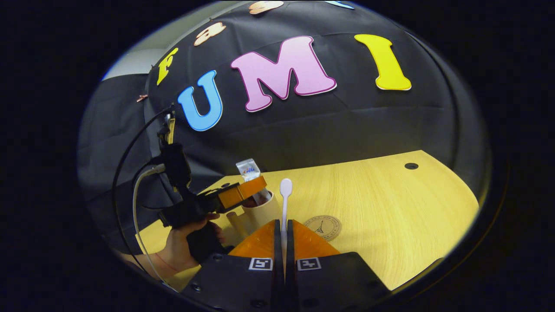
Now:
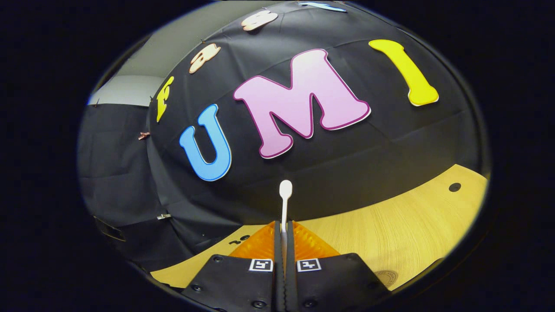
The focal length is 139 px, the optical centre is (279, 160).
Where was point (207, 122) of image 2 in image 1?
[205, 84]
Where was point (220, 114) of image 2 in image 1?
[217, 77]
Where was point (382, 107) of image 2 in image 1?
[348, 85]
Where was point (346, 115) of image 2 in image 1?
[315, 86]
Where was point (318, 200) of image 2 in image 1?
[287, 150]
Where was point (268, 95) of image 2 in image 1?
[258, 67]
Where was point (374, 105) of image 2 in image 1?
[341, 82]
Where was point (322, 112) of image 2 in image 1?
[297, 82]
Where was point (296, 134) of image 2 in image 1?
[275, 95]
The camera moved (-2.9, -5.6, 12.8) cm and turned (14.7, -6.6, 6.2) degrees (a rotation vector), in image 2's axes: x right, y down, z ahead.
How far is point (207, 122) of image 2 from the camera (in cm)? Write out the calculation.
In image 1: (205, 84)
Lens distortion: too large to triangulate
Estimated depth ≈ 47.9 cm
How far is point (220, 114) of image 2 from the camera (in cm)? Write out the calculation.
In image 1: (217, 77)
Lens distortion: too large to triangulate
Estimated depth ≈ 45.3 cm
